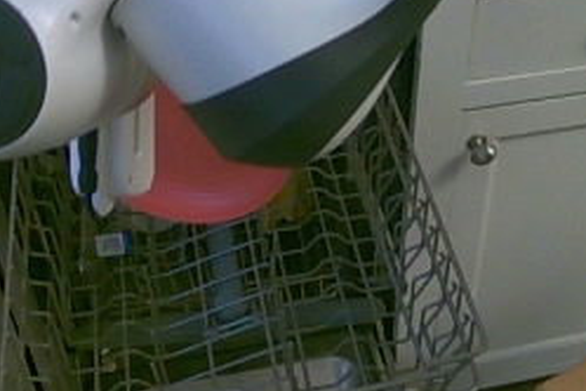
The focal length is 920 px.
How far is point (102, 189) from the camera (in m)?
0.559
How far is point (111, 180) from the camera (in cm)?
55.6
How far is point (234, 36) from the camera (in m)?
0.397
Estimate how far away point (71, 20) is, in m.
0.382
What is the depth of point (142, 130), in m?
0.604
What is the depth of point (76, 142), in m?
0.538
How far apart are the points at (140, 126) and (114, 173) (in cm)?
5.0
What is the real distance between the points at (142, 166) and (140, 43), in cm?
21.0
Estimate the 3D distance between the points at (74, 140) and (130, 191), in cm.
5.3
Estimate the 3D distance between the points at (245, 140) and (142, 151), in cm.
22.0
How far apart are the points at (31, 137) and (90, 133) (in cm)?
14.4
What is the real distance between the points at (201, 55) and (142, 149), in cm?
22.3
